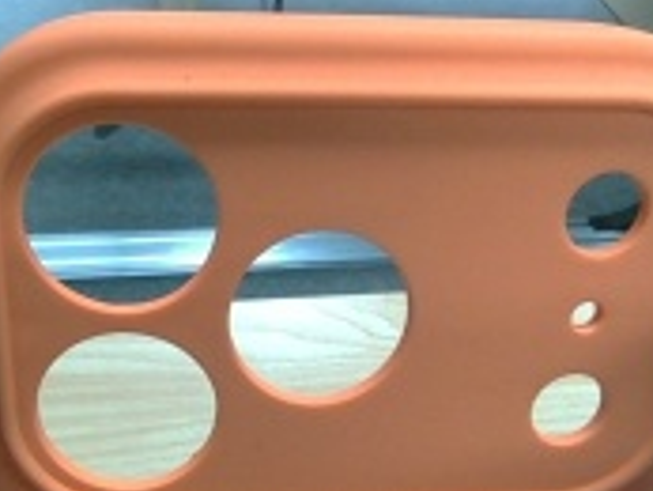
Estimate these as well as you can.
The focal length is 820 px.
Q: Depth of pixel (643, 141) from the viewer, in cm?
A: 7.9
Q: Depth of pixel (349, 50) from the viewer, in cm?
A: 7.0
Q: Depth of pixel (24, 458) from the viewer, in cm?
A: 7.9
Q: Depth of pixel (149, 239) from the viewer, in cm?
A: 125.8
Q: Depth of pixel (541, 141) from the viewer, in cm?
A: 7.7
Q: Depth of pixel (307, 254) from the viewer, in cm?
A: 129.6
